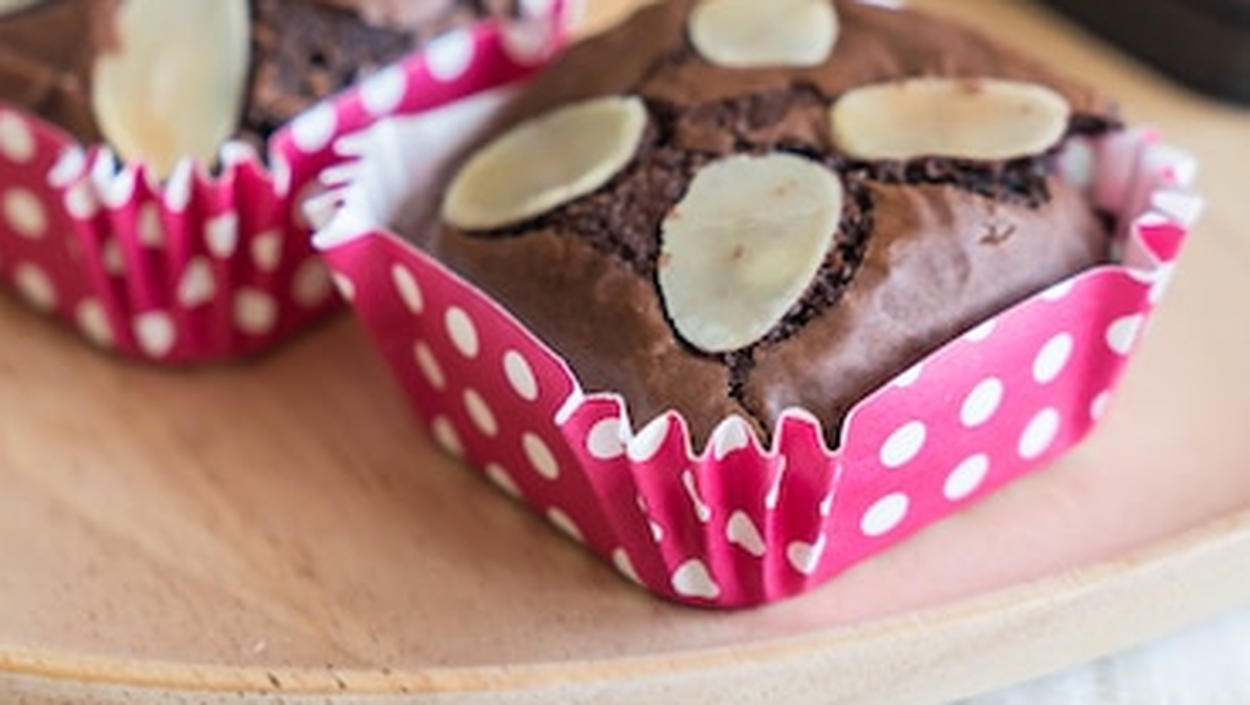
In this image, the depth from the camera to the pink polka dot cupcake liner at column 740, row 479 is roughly thirty-three centimetres.
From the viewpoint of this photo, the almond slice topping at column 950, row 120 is thirty-five centimetres away.
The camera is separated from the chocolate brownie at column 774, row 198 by thirty-four centimetres.
